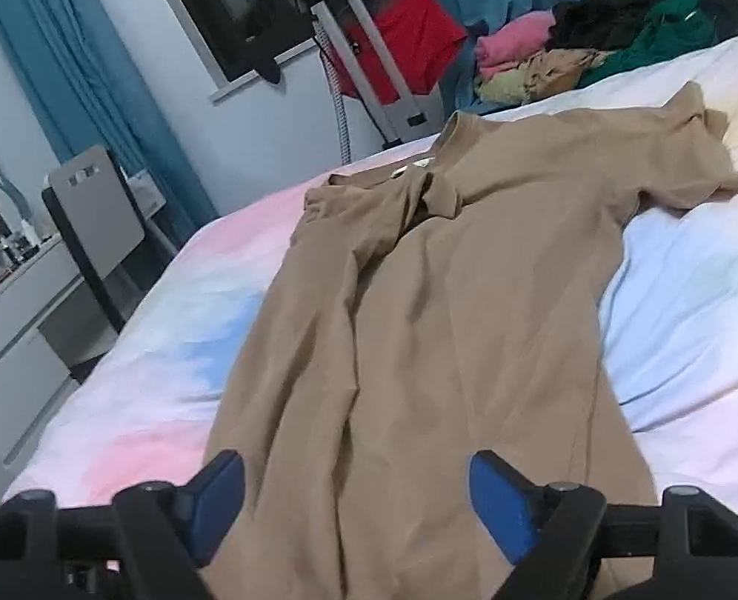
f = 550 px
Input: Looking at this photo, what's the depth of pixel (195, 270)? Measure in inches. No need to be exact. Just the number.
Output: 29
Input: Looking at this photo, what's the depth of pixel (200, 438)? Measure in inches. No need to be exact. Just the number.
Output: 16
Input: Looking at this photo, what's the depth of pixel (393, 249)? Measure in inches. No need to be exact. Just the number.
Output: 19
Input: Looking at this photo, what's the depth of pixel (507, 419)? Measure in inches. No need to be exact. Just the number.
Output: 11
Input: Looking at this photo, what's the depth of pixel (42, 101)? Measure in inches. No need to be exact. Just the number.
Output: 71
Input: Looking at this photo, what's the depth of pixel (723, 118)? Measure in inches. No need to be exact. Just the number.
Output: 17
